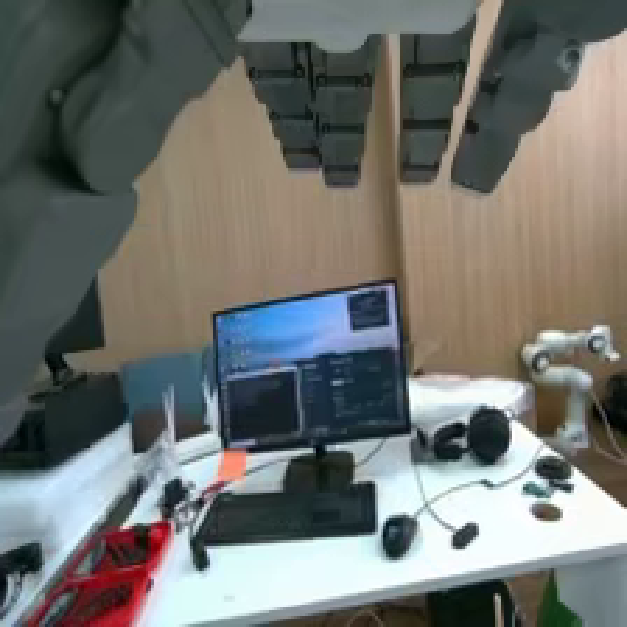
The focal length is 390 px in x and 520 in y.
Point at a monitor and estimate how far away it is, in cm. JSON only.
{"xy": [314, 376], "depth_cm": 108.1}
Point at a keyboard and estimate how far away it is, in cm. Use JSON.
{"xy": [286, 513], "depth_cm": 94.2}
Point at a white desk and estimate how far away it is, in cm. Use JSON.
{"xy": [589, 522], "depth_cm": 78.0}
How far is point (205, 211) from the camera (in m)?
2.765
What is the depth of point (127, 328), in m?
2.801
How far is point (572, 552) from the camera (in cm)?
72.0
